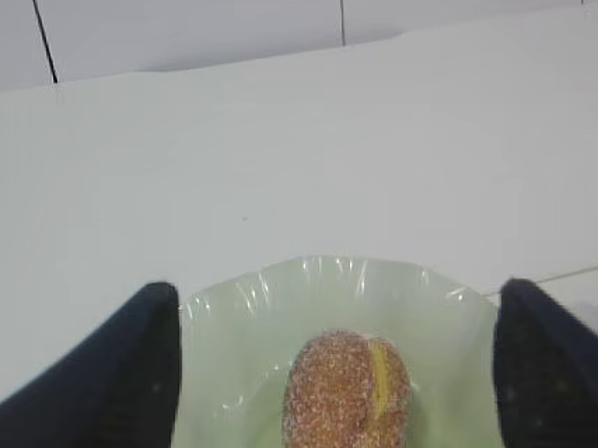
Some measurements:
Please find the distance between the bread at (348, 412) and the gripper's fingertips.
About 213 millimetres.
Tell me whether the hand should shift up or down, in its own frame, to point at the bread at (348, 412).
Down.
